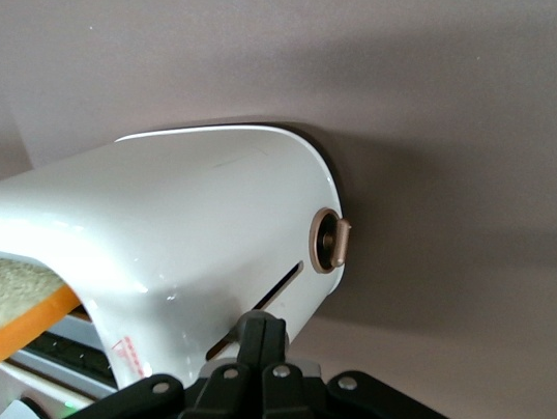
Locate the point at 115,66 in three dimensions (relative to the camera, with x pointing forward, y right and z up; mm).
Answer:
(339, -138, 121)

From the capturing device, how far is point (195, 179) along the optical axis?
0.198 meters

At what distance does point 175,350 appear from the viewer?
0.158 m

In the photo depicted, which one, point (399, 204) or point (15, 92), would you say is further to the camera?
point (15, 92)

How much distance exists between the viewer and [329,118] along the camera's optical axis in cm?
25.7

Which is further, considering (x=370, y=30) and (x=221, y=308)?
(x=370, y=30)

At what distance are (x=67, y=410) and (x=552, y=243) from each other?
856 millimetres

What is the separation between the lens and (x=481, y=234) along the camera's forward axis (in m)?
0.235

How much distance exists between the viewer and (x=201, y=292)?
16.3 centimetres

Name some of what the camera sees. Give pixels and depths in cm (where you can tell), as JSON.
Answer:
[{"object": "pale-grey toaster button", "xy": [241, 322]}, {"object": "bronze round dial", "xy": [327, 241], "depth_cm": 24.1}]

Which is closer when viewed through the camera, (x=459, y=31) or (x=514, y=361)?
(x=459, y=31)

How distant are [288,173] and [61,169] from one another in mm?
140

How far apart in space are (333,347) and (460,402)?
10.2 cm

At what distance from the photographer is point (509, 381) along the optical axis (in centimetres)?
26.4

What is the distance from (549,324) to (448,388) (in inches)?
3.66

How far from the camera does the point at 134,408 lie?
3.83 inches

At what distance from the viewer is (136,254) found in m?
0.158

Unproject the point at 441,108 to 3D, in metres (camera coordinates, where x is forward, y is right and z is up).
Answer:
(0.219, 0.092, 0.057)
